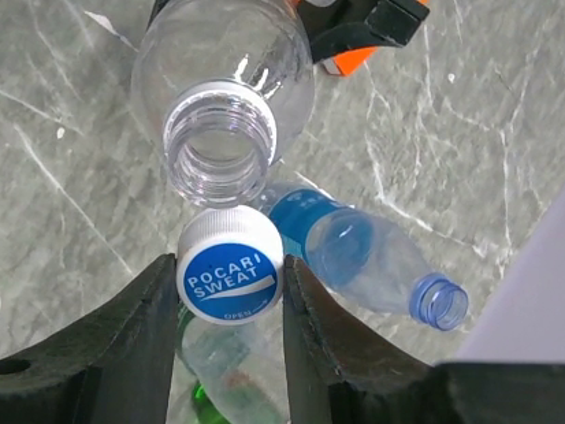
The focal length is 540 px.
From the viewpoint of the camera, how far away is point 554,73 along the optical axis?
657 millimetres

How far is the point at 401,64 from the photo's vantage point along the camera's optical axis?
53.6 centimetres

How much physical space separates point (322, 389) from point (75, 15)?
39.7 cm

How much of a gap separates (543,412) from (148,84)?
0.168m

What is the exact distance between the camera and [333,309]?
10.3 cm

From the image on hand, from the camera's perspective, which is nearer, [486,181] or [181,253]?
[181,253]

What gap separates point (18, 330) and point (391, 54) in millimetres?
417

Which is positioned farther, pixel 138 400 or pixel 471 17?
pixel 471 17

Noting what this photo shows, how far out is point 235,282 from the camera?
140mm

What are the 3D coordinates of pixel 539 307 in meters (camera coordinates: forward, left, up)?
(0.692, -0.320, -0.118)

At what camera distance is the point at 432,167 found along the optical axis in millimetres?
600

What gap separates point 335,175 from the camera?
1.756 feet

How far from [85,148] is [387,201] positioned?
0.319 m

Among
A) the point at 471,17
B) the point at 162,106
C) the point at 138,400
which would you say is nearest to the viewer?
the point at 138,400

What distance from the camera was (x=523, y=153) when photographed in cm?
67.2

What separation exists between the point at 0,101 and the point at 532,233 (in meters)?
0.651

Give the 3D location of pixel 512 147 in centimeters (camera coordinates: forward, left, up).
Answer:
(65.7, -27.3, 7.8)

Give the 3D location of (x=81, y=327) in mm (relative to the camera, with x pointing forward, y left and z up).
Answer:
(90, 34, -20)

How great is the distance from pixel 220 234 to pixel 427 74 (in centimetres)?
47.5

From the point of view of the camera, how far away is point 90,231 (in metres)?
0.426

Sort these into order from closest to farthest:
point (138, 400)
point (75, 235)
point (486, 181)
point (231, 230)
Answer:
point (138, 400) → point (231, 230) → point (75, 235) → point (486, 181)

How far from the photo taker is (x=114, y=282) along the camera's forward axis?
0.450m
